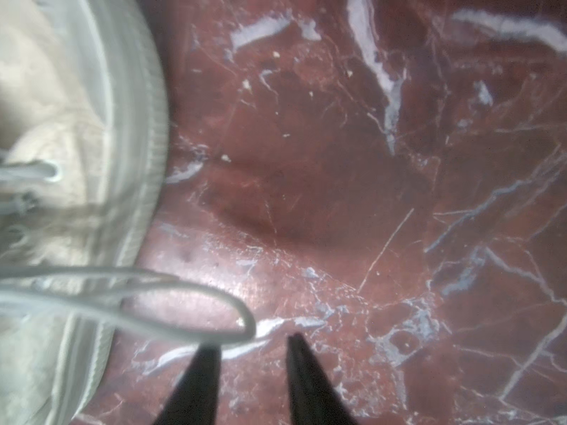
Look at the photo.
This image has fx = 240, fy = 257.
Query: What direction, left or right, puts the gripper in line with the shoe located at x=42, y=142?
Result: left
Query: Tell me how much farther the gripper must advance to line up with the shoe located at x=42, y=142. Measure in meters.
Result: about 0.030 m
